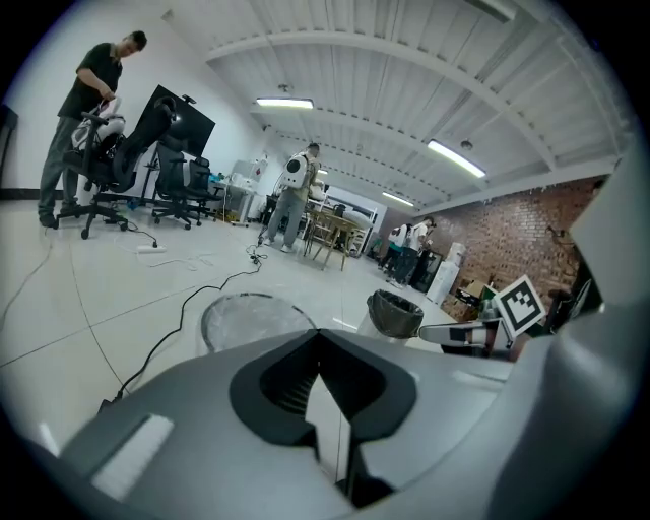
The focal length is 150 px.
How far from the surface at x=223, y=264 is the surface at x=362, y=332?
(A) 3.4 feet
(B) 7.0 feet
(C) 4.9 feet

A

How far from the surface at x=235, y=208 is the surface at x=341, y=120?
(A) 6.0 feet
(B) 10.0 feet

B

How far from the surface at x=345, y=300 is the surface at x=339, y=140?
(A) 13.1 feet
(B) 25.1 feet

A

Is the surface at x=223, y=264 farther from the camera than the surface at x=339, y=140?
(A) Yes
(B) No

B

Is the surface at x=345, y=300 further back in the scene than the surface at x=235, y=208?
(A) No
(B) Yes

A

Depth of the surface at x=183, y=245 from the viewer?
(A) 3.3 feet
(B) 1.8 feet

A

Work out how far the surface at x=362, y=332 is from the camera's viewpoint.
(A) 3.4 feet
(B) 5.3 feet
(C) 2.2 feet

C

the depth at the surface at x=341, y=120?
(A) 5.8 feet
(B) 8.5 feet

B

